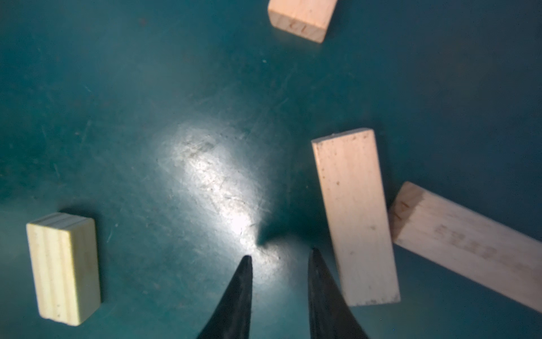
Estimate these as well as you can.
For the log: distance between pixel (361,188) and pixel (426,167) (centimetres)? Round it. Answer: Straight line: 3 centimetres.
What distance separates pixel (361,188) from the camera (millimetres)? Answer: I'd say 81 millimetres.
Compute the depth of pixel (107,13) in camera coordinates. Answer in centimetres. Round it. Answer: 10 centimetres, roughly.
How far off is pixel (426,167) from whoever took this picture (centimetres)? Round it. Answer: 9 centimetres from the camera.
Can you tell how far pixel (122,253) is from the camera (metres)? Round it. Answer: 0.12 metres or so.
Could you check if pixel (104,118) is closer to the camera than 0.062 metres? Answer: no
